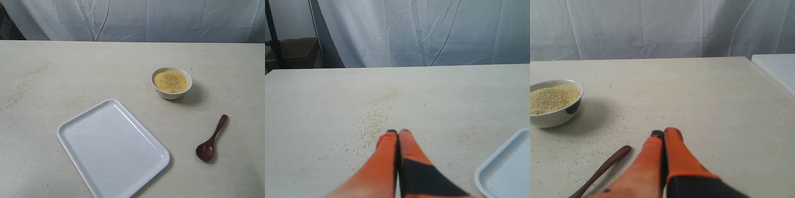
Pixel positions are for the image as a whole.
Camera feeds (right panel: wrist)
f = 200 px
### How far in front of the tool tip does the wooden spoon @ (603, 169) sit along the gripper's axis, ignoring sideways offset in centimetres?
14.2 cm

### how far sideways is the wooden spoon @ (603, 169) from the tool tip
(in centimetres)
Left: 8.6 cm

